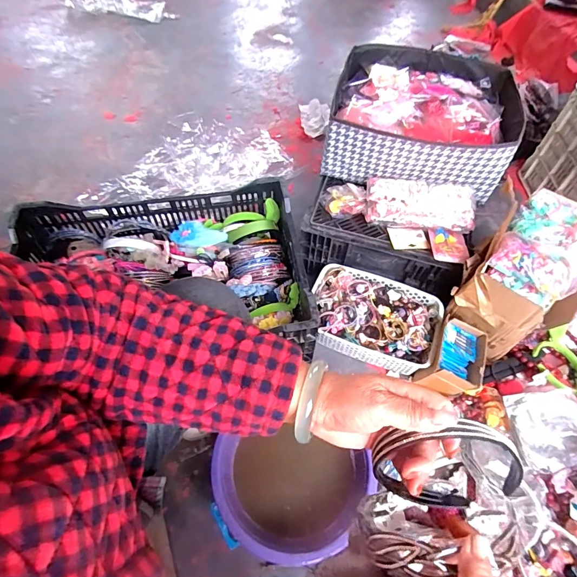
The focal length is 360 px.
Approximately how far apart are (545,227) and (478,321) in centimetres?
22.3

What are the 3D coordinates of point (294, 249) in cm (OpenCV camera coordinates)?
(1.2, -8.6, 79.5)

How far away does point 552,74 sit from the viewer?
1.442 metres

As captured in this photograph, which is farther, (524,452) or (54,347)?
(524,452)

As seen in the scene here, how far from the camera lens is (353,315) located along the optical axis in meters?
0.816

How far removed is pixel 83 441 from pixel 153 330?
99 millimetres

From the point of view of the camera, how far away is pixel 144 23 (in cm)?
186.7

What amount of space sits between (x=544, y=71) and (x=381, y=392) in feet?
5.884

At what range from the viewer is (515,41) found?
1.602 m

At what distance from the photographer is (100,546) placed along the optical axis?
0.755 ft

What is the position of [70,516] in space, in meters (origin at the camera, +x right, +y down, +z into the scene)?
(-0.122, 0.128, 0.205)

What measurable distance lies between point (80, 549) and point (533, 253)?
765mm

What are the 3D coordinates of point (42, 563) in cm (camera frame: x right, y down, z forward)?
(-12.2, 13.6, 18.0)

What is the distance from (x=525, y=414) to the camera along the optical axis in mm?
758

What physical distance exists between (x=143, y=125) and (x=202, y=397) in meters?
1.393

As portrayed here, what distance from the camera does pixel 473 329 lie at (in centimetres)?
79.6

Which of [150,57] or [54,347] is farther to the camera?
[150,57]

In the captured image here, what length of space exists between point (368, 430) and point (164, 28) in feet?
7.596

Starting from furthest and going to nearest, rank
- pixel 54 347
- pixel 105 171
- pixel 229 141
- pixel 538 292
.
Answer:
pixel 105 171
pixel 229 141
pixel 538 292
pixel 54 347

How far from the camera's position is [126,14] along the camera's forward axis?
6.489ft

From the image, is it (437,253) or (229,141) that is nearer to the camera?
(437,253)

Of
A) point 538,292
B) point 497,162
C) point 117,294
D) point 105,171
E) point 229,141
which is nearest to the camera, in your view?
point 117,294

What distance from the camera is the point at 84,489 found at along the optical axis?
0.740ft
